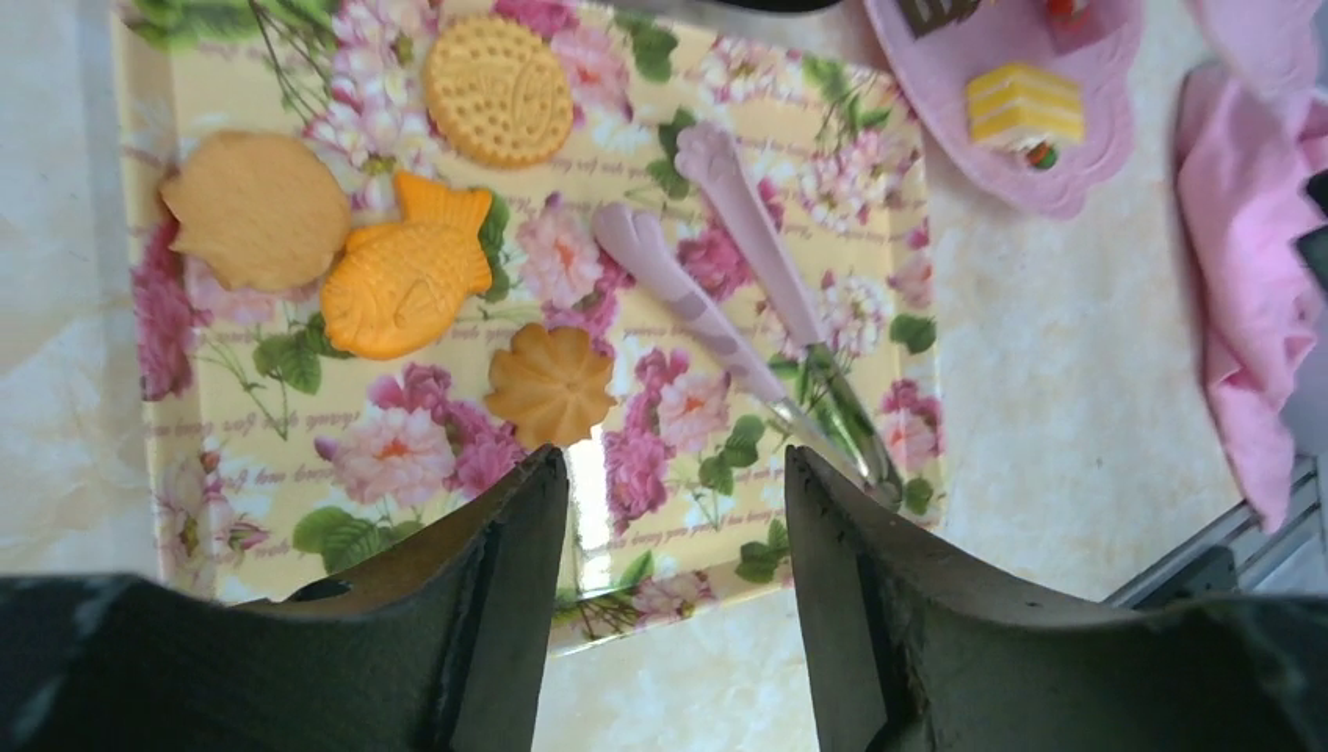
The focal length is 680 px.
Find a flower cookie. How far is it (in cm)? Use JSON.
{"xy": [550, 384], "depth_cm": 21.8}
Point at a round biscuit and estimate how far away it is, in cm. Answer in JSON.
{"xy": [500, 66], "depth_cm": 21.3}
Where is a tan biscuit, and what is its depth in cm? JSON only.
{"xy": [254, 209], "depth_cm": 17.3}
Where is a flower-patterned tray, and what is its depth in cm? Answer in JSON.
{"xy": [785, 86], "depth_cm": 28.8}
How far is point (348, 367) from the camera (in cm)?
19.7
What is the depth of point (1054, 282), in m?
0.402
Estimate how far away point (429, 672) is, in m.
0.069
